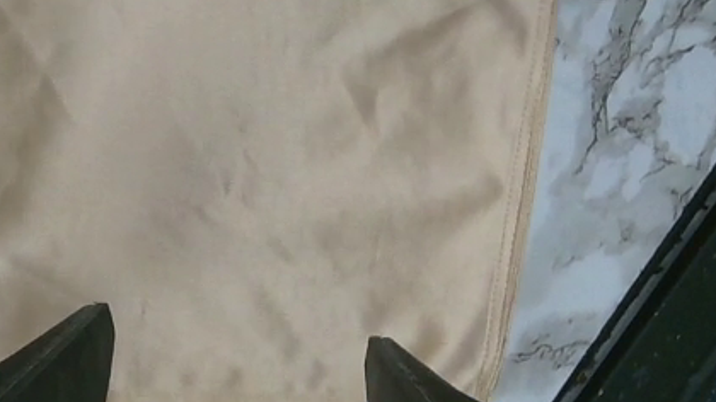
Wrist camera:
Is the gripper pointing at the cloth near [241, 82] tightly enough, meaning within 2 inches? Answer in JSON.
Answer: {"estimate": true}
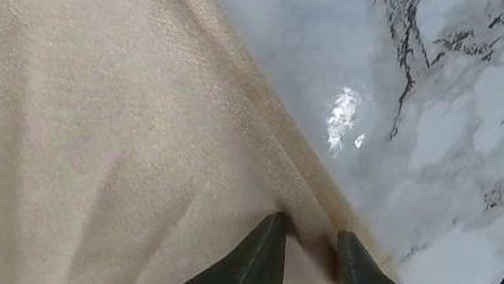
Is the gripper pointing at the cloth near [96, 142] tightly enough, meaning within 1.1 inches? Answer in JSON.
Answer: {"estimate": false}
